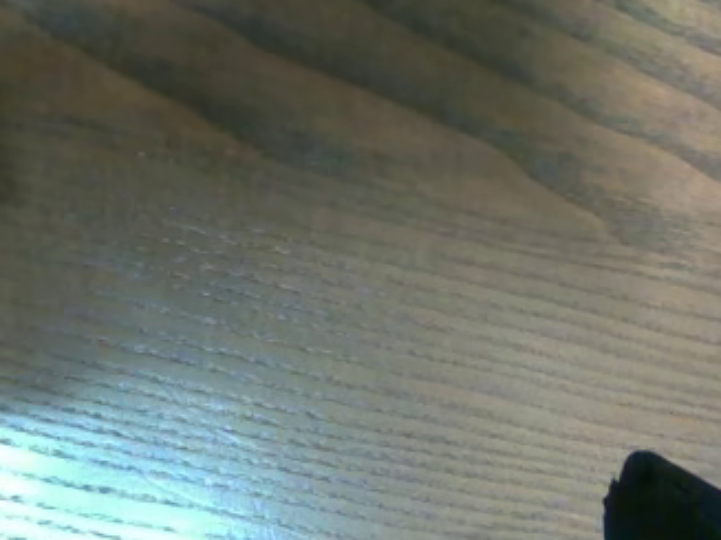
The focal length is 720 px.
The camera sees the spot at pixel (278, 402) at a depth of one hundred fifty-five millimetres.
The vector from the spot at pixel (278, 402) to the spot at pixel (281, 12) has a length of eighty-two millimetres.
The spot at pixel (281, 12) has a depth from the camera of one hundred forty-three millimetres.
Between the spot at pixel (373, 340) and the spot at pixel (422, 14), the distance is seventy-one millimetres.
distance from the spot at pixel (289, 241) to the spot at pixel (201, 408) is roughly forty millimetres
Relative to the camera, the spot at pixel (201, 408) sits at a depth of one hundred fifty-one millimetres.
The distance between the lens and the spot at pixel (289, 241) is one hundred fifty-one millimetres.
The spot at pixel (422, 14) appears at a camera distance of one hundred fifty-one millimetres.
